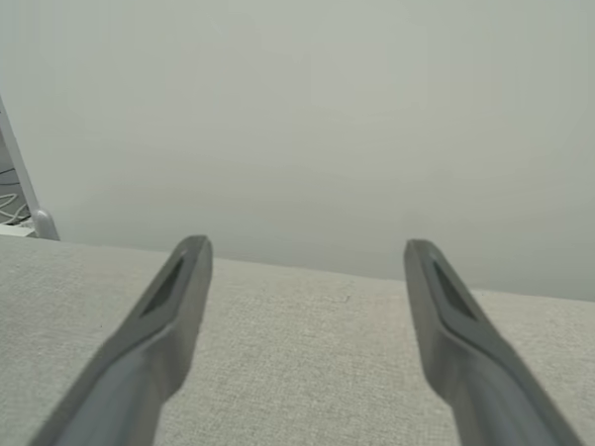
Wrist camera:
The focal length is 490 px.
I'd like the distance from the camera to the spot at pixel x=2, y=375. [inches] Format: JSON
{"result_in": 13}

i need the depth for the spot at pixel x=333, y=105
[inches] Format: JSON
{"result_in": 22}

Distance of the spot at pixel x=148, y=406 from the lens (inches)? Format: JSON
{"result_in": 3}

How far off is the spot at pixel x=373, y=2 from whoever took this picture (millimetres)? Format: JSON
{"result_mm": 498}

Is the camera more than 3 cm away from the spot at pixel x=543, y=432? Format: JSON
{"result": true}

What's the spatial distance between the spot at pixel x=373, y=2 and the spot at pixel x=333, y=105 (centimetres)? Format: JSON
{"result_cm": 12}

